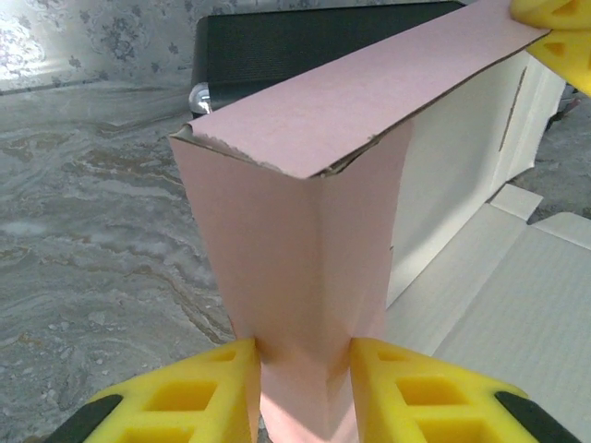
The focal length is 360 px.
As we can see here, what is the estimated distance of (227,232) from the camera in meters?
0.07

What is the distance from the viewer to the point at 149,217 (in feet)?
0.79

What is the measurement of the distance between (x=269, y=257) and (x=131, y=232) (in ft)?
0.63

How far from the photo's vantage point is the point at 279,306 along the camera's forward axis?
2.97 inches

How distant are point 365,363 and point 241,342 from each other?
29 millimetres

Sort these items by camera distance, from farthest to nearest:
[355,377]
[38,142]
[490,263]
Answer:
[38,142]
[490,263]
[355,377]

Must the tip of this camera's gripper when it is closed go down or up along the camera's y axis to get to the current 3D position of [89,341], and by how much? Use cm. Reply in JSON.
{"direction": "down", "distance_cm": 2.3}

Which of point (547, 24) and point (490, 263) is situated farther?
point (490, 263)

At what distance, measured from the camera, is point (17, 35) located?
39.5 cm

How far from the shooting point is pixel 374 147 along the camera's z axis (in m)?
0.06

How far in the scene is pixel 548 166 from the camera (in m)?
0.28

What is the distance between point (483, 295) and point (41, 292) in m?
0.24

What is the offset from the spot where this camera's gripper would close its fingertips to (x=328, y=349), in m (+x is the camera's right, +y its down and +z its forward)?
(0.005, -0.008, -0.016)

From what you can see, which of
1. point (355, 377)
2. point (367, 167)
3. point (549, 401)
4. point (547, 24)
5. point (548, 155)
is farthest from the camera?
point (548, 155)

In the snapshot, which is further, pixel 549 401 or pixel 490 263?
pixel 490 263

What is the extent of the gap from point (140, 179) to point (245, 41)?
0.475ft

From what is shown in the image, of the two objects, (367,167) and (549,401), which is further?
(549,401)

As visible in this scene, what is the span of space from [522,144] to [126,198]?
10.79 inches

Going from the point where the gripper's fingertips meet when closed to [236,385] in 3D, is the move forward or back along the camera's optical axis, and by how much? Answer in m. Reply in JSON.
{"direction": "back", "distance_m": 0.026}

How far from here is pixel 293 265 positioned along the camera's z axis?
6.5 cm

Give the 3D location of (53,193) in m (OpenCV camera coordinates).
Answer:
(-0.181, -0.021, 0.263)

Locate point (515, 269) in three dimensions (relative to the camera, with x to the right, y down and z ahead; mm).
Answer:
(122, 27, 204)

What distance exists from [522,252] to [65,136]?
1.235ft

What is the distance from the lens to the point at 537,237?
0.22m

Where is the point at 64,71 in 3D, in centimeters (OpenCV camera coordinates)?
(-28.3, -18.1, 43.0)

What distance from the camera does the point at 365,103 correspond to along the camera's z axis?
0.237ft

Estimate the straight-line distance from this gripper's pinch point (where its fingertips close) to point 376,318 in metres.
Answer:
0.02
